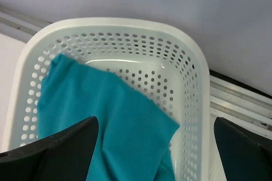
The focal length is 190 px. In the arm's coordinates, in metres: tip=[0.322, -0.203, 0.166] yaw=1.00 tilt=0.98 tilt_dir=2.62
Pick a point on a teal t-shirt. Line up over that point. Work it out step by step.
Teal t-shirt: pixel (108, 138)
Going straight down, the gripper lands at: (160, 116)
Offset right in the image ≈ -0.072 m
Offset up in the image ≈ -0.031 m
Image right, in the arm's axes = (cos(yaw), sin(yaw)) = (cos(1.00), sin(1.00)) = (0.540, 0.841)
Image up, in the arm's axes = (-sin(yaw), cos(yaw)) = (-0.841, 0.540)
Move = offset right * image right + offset up * image up = -0.072 * (0.540, 0.841) + (-0.031) * (-0.841, 0.540) = (-0.013, -0.077) m
Goal = tip + move = (0.322, -0.203) + (-0.013, -0.077) = (0.309, -0.280) m
Length of the move = sqrt((-0.013)^2 + (-0.077)^2) = 0.078 m
Already lined up (within 0.02 m)? 0.078 >= 0.02, so no
